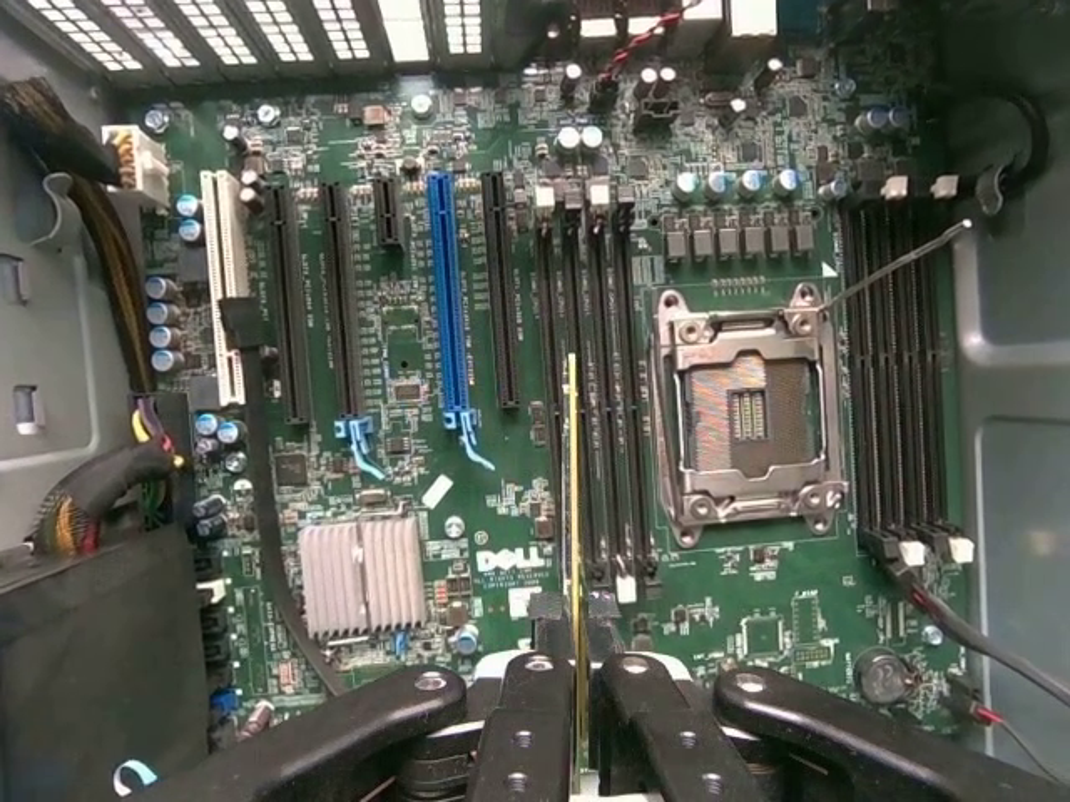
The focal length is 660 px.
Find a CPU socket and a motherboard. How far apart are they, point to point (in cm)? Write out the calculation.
CPU socket: at (744, 380), depth ~ 26.3 cm
Motherboard: at (440, 238), depth ~ 24.9 cm
Offset in the image plane ~ 13.1 cm
Depth offset = 26.3 - 24.9 = 1.4 cm
Straight-line distance = sqrt(offset in the image plane**2 + depth offset**2) = sqrt(13.1**2 + 1.4**2) = 13.2 cm
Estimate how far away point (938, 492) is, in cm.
26.9
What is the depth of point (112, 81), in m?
0.241
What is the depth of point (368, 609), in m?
0.253
